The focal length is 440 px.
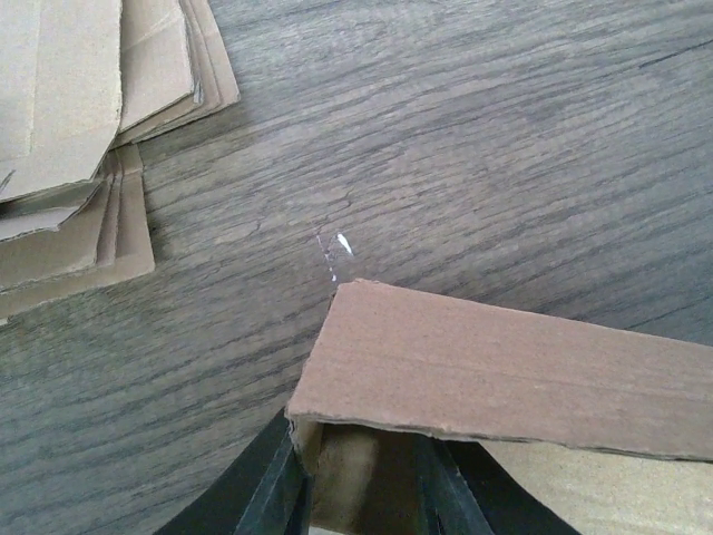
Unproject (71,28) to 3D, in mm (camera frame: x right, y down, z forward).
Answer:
(-141, -118, 210)

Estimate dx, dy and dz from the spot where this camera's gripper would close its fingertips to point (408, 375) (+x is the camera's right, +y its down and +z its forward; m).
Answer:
(0.008, -0.016, -0.018)

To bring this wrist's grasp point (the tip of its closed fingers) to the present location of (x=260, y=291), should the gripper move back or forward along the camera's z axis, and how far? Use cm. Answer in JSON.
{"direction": "forward", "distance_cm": 10.6}

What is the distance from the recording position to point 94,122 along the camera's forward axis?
7.60 inches

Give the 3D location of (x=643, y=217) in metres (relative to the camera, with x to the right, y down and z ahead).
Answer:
(0.138, -0.026, 0.211)

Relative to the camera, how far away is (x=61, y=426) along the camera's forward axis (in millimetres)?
184

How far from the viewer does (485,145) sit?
0.728 feet

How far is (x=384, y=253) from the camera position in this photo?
20.6 centimetres

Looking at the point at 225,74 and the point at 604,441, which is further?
the point at 225,74

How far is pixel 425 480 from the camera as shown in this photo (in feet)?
0.276

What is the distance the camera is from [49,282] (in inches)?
6.77

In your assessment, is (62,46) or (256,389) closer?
(256,389)

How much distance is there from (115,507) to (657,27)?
36.1cm

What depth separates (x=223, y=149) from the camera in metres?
0.222

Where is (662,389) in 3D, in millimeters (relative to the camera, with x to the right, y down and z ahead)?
(57, 22, 82)

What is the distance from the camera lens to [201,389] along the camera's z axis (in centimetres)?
18.9

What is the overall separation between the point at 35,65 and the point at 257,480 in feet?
0.810

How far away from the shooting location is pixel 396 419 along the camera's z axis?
69mm

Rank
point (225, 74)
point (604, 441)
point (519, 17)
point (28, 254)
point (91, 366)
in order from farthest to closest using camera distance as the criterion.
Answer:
point (519, 17) > point (225, 74) > point (91, 366) > point (28, 254) > point (604, 441)

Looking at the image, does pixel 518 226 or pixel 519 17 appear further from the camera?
pixel 519 17

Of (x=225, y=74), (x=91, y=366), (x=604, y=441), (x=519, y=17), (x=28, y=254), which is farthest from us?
(x=519, y=17)

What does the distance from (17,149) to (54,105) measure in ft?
0.087

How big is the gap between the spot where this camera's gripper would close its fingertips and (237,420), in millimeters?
108

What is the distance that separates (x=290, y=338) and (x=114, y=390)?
7.9 centimetres

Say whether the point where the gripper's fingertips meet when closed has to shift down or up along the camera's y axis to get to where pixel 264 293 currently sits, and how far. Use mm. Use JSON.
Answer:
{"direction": "up", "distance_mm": 24}

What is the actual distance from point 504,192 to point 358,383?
167 mm

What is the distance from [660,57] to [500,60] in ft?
0.289
